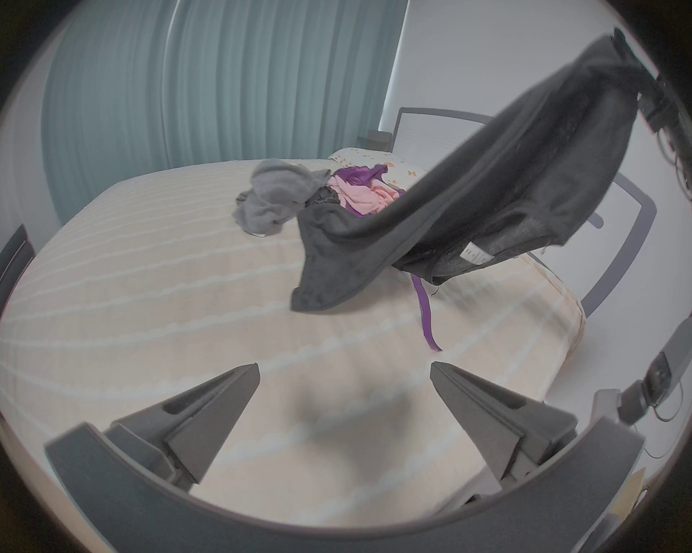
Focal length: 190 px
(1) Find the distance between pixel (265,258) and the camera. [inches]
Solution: 12.1 inches.
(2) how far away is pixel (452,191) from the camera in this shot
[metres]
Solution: 0.135 metres.
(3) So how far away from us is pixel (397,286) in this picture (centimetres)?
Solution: 30.6 centimetres.
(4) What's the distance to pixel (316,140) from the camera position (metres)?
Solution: 1.270 metres.
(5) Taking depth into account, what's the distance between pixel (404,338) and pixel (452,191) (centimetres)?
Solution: 18.2 centimetres.
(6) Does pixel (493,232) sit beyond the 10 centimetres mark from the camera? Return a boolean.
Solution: True
